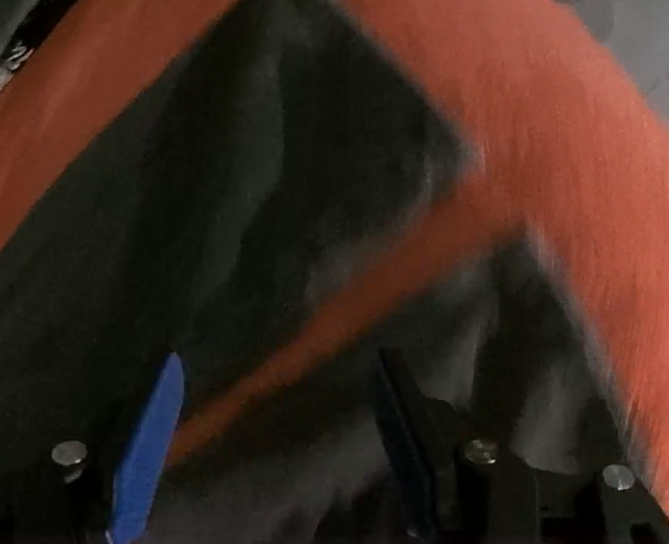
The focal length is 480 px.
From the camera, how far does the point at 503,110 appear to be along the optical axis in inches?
8.49

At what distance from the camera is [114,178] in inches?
12.44

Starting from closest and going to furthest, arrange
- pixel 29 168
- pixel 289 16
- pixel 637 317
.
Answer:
pixel 637 317 < pixel 289 16 < pixel 29 168

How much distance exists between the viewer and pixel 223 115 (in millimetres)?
281

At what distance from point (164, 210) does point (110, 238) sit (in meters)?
0.054

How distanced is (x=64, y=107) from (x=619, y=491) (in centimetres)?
46.8

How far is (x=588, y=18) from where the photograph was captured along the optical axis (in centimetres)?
59.6

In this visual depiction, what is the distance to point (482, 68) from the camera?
0.221 meters

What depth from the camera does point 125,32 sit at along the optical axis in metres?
0.350

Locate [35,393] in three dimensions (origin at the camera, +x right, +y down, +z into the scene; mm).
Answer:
(-227, 100, 305)

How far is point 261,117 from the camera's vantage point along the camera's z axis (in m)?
0.269

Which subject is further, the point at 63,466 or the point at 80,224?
the point at 80,224

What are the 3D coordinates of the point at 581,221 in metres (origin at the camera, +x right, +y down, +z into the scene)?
(0.113, -0.020, 0.193)

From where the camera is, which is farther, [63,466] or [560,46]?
[560,46]

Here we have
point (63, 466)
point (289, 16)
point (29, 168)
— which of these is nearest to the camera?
point (63, 466)

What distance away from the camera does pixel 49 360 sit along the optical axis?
1.002ft

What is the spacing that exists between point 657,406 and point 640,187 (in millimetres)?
98

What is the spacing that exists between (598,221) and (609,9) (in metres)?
0.655

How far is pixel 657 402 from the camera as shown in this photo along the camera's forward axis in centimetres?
16.9

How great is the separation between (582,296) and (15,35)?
0.621m

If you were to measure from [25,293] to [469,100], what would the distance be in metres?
0.364

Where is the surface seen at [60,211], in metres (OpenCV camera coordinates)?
(-0.224, -0.047, 0.339)

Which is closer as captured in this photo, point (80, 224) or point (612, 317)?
point (612, 317)
